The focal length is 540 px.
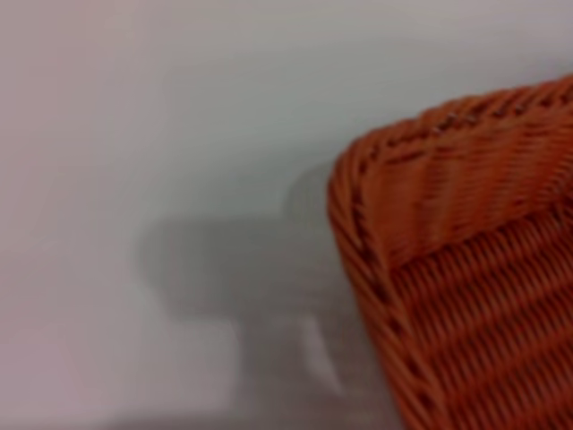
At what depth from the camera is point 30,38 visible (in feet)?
1.106

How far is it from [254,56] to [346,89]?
0.064 metres

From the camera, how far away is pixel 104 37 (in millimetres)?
341

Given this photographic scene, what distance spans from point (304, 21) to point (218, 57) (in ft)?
0.219

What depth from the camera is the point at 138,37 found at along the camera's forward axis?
1.129ft

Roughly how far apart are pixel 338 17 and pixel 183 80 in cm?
11.8

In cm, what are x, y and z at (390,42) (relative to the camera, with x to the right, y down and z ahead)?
(7.5, -12.0, 37.6)

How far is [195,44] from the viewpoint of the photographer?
34.8cm

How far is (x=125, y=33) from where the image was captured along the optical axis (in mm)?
344

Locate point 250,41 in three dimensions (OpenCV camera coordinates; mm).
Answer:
(-20, -114, 356)

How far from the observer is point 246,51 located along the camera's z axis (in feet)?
1.159

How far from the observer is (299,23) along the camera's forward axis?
1.208ft

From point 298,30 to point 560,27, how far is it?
201 millimetres

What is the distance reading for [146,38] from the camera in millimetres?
345

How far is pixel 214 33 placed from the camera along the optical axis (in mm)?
354

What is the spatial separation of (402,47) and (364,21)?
32 mm

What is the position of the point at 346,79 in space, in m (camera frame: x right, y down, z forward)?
(0.044, -0.091, 0.361)
